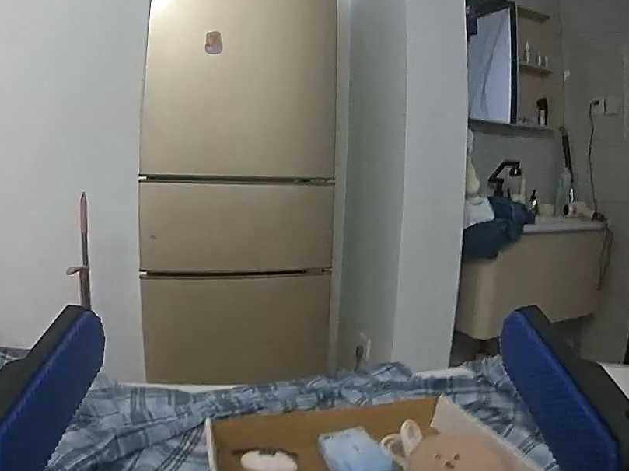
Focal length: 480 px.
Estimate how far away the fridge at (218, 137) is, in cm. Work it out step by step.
Physical span ≈ 51.9 cm
Edges: (141, 136), (334, 139)
Apparent span = √((334 − 141)² + (139 − 136)²) = 193 px
Distance = focal length × physical span ÷ apparent span = 480 × 51.9 ÷ 193 = 129.1 cm
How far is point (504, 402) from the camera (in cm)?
44.2
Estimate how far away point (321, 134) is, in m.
1.306
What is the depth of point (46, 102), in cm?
153.1
